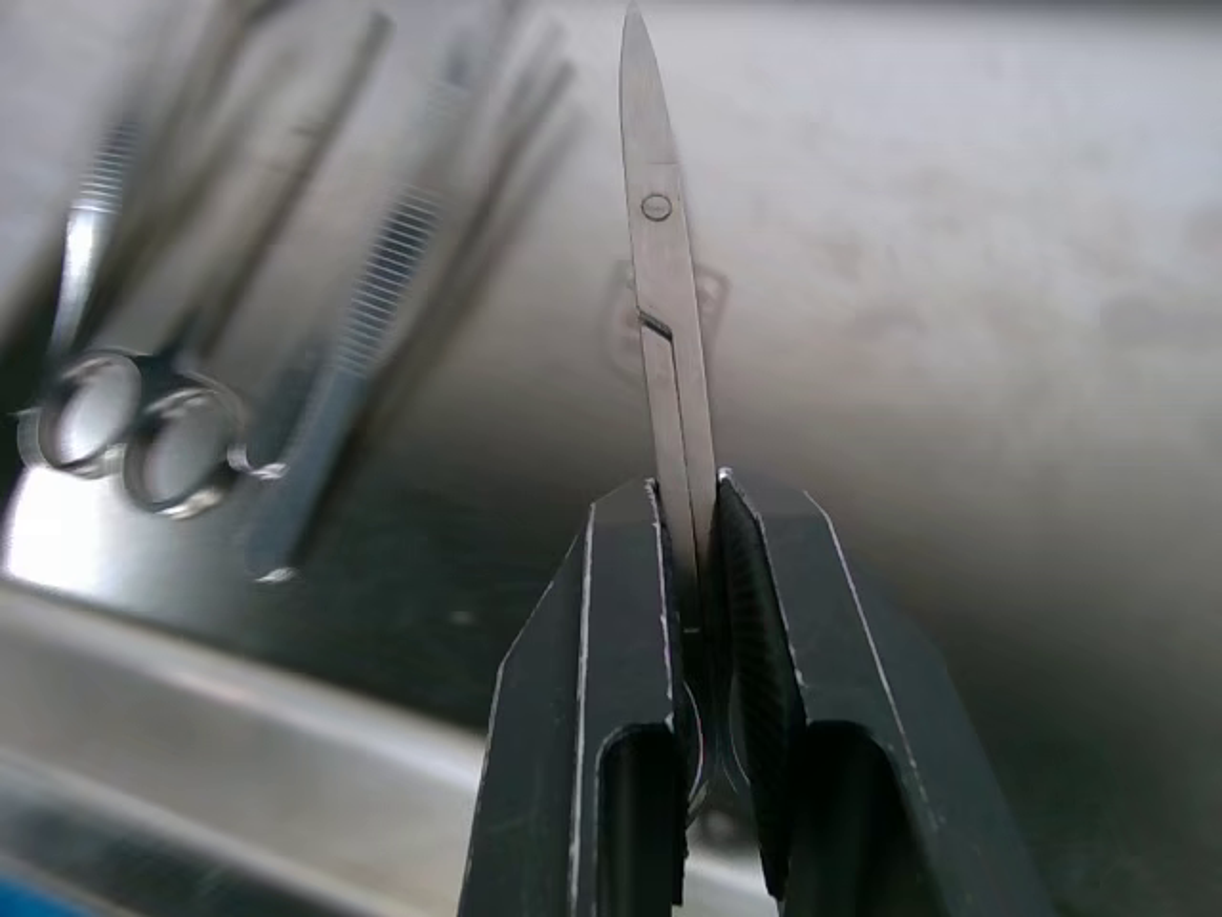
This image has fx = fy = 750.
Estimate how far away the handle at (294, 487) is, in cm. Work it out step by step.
True size ≈ 4.0 cm
Endpoints: (257, 580), (343, 369)
Size in the image = √((343 - 257)² + (580 - 369)²) = 228 px
Depth = focal length × true size / size in the image = 750 × 4.0 / 228 = 13.2 cm
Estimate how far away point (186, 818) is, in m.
0.113
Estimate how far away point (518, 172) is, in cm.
15.1
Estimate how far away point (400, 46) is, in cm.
16.7
